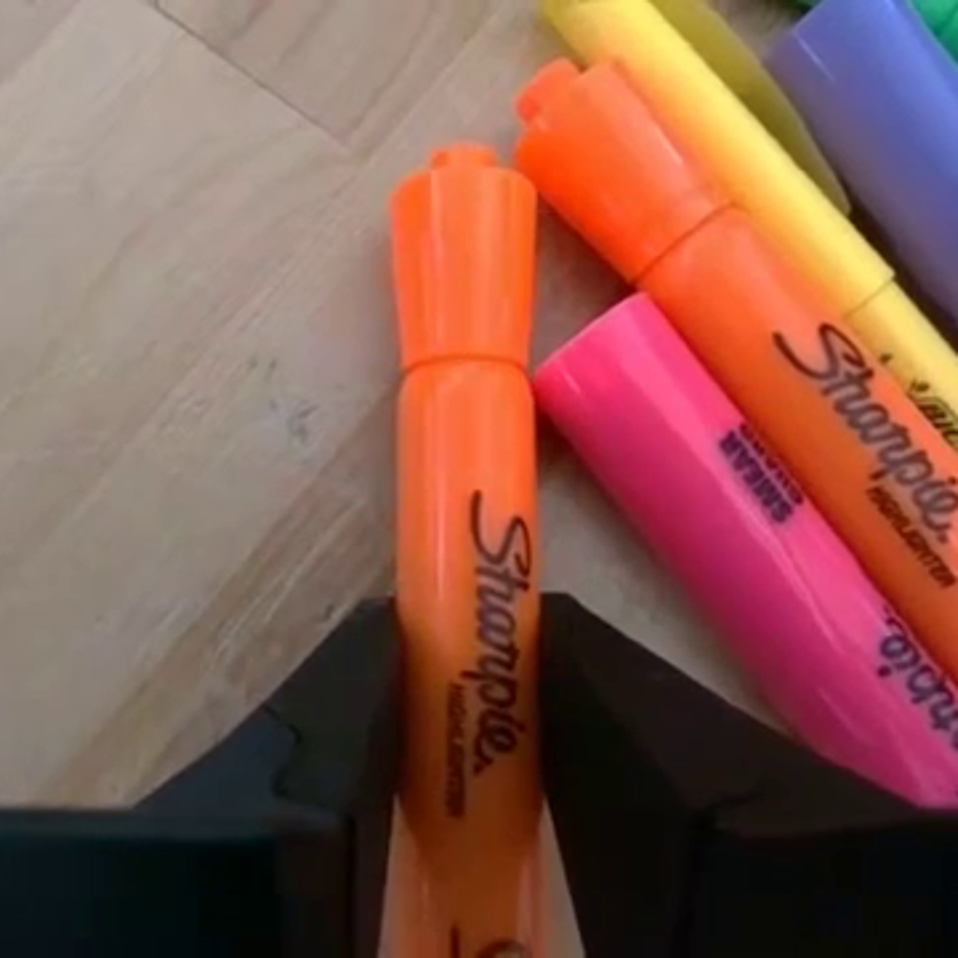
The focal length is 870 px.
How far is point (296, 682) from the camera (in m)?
0.08
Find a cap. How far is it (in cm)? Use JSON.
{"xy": [464, 254], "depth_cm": 9.5}
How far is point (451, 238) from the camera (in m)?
0.10
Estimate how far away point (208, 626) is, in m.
0.10
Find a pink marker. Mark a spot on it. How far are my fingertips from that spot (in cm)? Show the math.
Where the fingertips would meet: pixel (454, 628), depth ≈ 10.9 cm
Pink marker: pixel (767, 586), depth ≈ 9.7 cm
Forward = object depth - fingertip depth = 9.7 - 10.9 = -1.2 cm
Right of the fingertips ≈ 3.4 cm
Down from the fingertips ≈ -0.7 cm
Straight-line distance = √(forward² + right² + down²) = √((-1.2)² + 3.4² + (-0.7)²) = 3.7 cm
